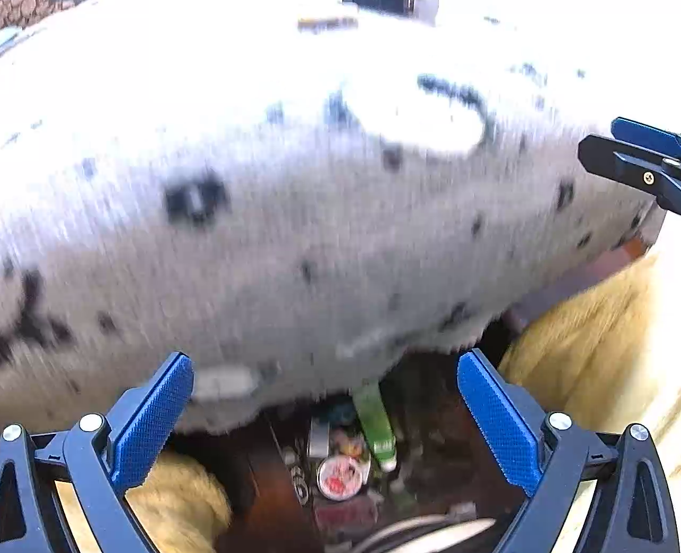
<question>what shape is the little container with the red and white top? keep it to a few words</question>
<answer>round, like a disc</answer>
<question>what is distance of the surface at 527,433 to the camera
In m, please.</question>
<answer>0.067 meters</answer>
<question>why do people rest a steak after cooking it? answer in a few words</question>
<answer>so it keeps its juices</answer>
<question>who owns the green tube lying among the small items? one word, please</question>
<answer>unknown</answer>
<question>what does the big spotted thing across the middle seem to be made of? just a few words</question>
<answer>some kind of woven fabric</answer>
<question>camera to the surface at 187,489 distance pls
In m, please.</question>
<answer>0.268 meters</answer>
<question>Is the surface at 285,142 or the spot at 587,350 the nearer one?</question>
<answer>the surface at 285,142</answer>
